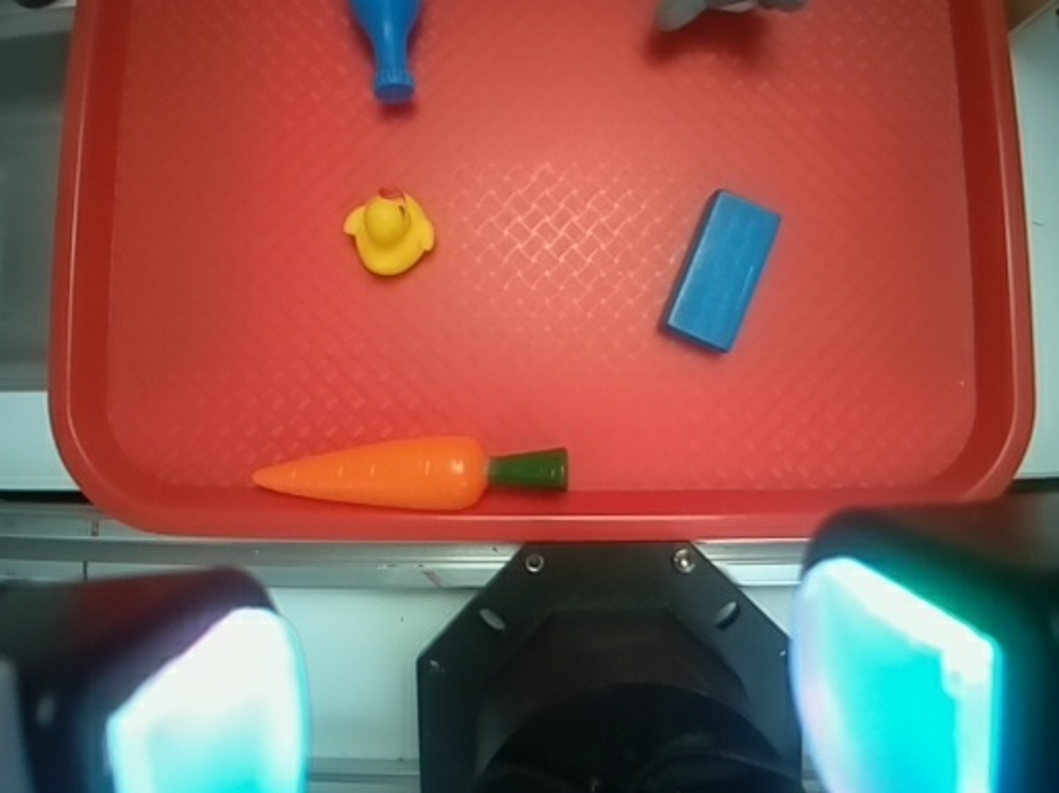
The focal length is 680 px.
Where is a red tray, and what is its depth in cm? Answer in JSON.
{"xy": [1000, 278], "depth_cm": 28.2}
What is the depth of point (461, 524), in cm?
27.2
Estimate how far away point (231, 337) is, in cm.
28.4
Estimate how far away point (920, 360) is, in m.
0.289
